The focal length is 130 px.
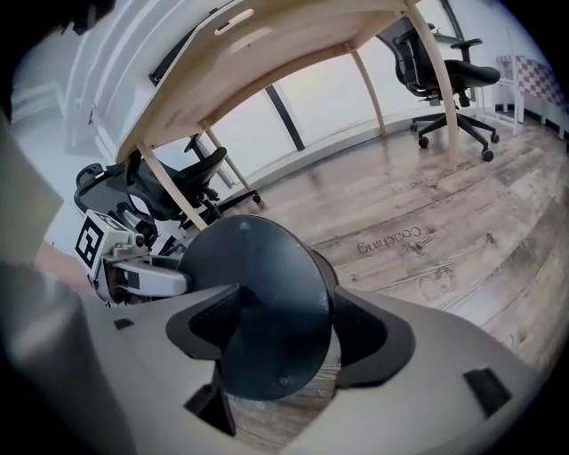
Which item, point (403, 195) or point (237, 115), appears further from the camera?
point (237, 115)

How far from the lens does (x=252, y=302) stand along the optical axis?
0.10 meters

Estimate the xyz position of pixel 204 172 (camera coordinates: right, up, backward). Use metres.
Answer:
(-0.417, 0.274, -0.611)

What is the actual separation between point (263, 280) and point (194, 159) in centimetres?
145.6

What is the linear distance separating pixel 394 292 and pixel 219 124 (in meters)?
1.71

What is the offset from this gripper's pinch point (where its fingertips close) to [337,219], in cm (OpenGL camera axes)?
(20.8, 7.5, -39.5)

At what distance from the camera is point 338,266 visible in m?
0.38

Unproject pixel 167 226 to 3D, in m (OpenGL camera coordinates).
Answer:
(-1.461, -0.006, -1.356)

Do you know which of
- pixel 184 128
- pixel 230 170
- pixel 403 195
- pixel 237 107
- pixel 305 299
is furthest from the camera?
pixel 230 170

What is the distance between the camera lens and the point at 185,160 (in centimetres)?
105.7

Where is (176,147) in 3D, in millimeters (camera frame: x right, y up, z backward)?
(-1028, 743, -956)

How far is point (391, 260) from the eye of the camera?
0.998 feet

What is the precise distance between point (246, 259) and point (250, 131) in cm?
144.4

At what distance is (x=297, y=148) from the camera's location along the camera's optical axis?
1.19m

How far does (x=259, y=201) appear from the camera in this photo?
992mm

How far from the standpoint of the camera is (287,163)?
3.566 ft

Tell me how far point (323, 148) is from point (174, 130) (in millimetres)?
990

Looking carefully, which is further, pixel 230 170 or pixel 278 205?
pixel 230 170

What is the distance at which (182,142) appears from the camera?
98.5 cm

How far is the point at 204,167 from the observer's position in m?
0.61

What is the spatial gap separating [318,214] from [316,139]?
39.47 inches

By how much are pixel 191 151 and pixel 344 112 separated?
147.0 centimetres

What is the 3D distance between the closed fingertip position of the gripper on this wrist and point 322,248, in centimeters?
37.0

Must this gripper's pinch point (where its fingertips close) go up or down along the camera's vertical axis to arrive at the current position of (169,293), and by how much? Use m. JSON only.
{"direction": "down", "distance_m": 0.023}

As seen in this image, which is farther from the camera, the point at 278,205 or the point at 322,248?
the point at 278,205

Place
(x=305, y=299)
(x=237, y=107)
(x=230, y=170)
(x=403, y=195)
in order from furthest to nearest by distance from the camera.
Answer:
1. (x=230, y=170)
2. (x=237, y=107)
3. (x=403, y=195)
4. (x=305, y=299)

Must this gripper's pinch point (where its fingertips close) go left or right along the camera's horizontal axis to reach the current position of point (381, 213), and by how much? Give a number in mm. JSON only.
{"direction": "right", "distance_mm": 345}
